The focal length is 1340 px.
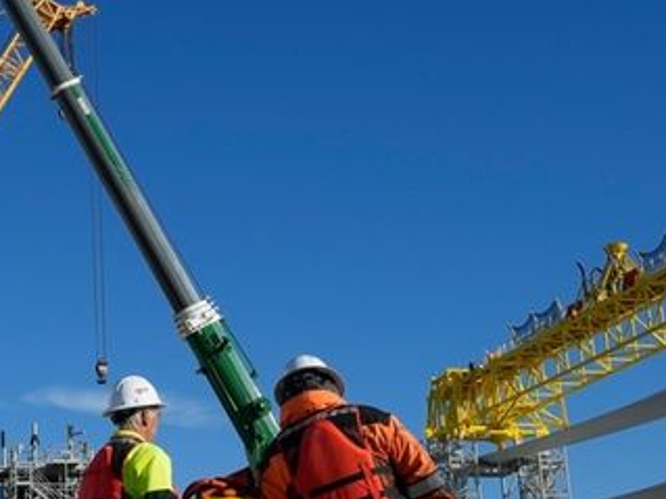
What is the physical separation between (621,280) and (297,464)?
36740 millimetres

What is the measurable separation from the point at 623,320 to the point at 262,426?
30.4 m

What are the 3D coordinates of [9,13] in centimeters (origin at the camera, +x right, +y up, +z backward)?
(-369, 271, -1624)

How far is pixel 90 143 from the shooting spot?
14336 millimetres

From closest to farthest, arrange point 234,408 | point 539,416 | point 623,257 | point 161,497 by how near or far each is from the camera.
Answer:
1. point 161,497
2. point 234,408
3. point 623,257
4. point 539,416

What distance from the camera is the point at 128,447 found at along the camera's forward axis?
576cm

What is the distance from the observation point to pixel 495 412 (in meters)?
47.7

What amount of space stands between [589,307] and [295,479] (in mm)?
37738

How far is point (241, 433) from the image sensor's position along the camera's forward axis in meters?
10.9

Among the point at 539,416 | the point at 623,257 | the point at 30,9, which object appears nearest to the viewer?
the point at 30,9

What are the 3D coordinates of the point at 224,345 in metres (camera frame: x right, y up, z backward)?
(-0.89, -0.80, -11.30)

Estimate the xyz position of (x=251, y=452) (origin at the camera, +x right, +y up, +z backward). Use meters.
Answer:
(-0.63, -1.59, -10.62)

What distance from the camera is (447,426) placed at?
49492 millimetres

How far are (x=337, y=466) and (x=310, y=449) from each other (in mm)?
89

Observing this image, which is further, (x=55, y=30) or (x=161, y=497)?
(x=55, y=30)

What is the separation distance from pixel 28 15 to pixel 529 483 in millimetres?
39182

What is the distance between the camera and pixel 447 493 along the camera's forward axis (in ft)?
12.8

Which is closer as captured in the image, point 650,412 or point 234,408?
point 234,408

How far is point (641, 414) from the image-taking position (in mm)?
43455

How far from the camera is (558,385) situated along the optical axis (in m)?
45.6

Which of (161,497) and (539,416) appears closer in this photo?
(161,497)

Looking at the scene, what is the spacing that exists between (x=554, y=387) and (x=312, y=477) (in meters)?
43.2

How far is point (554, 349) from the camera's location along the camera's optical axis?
4333cm
